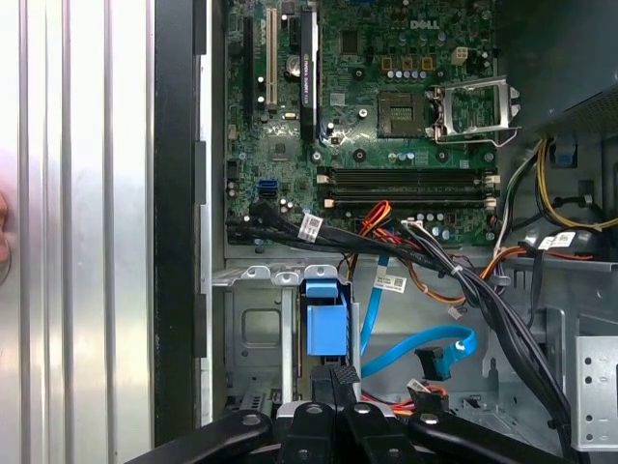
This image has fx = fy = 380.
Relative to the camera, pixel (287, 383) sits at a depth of 20.4 cm.
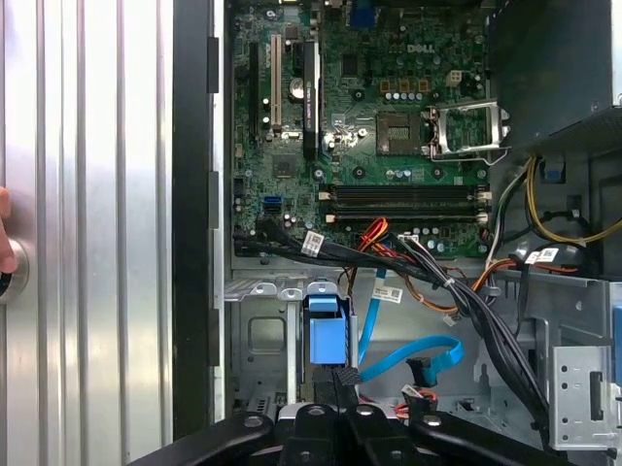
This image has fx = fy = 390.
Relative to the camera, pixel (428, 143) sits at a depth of 36.9 cm.
